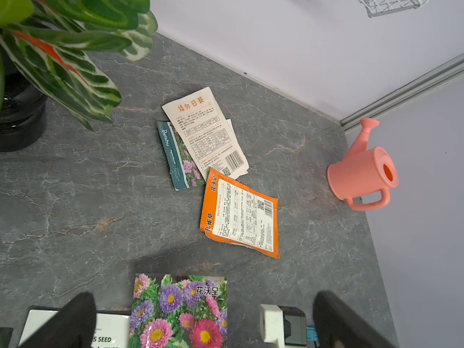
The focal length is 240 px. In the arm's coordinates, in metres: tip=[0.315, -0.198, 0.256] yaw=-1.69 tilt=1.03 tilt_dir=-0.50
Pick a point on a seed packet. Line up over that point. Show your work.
Seed packet: pixel (179, 310)
Where the gripper would land: (91, 297)
Offset right in the image ≈ 0.087 m
Offset up in the image ≈ -0.012 m
Image right, in the arm's axes = (cos(yaw), sin(yaw)) = (cos(-1.69), sin(-1.69)) = (-0.119, -0.993)
Image up, in the arm's axes = (-sin(yaw), cos(yaw)) = (0.993, -0.119)
Move = offset right × image right + offset up × image up = 0.087 × (-0.119, -0.993) + (-0.012) × (0.993, -0.119) = (-0.022, -0.085) m
New position = tip + move = (0.315, -0.198) + (-0.022, -0.085) = (0.293, -0.283) m
Length of the move = √((-0.022)² + (-0.085)²) = 0.088 m
Lined up already (within 0.02 m)? 0.088 ≥ 0.02, so no
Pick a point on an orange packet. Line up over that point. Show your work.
Orange packet: pixel (237, 210)
Where the gripper would land: (91, 297)
Offset right in the image ≈ 0.219 m
Offset up in the image ≈ 0.130 m
Image right, in the arm's axes = (cos(yaw), sin(yaw)) = (cos(-1.69), sin(-1.69)) = (-0.119, -0.993)
Image up, in the arm's axes = (-sin(yaw), cos(yaw)) = (0.993, -0.119)
Move = offset right × image right + offset up × image up = 0.219 × (-0.119, -0.993) + 0.130 × (0.993, -0.119) = (0.103, -0.233) m
New position = tip + move = (0.315, -0.198) + (0.103, -0.233) = (0.418, -0.431) m
Length of the move = √(0.103² + (-0.233)²) = 0.255 m
Lined up already (within 0.02 m)? 0.255 ≥ 0.02, so no
